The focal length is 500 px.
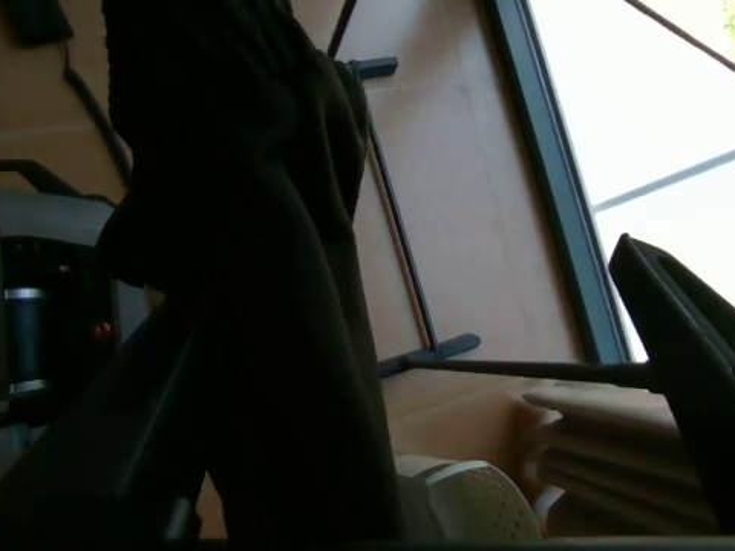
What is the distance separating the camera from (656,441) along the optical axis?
83.8 centimetres

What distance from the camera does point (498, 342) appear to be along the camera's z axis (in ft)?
4.04

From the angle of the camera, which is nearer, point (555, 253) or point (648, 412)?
point (648, 412)

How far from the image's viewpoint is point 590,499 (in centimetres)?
100.1

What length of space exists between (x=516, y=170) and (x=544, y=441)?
2.276 ft

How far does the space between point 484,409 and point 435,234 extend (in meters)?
0.45

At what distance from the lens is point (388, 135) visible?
1248 millimetres

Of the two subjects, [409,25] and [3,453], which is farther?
[409,25]

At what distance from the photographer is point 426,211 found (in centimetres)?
124.2

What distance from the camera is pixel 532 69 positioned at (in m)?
1.33

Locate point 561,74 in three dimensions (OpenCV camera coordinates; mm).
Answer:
(538, -557, 1333)

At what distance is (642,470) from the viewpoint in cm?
86.7

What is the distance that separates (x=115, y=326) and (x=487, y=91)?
3.476ft

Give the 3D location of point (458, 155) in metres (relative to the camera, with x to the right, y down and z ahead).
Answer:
(0.240, -0.313, 1.280)

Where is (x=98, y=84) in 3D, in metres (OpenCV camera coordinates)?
(-0.577, -0.412, 1.100)

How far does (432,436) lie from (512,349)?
0.30m

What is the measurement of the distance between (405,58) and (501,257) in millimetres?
576

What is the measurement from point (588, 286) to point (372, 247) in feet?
1.91

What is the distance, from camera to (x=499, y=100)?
1.33m

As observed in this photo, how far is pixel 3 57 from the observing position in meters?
1.07
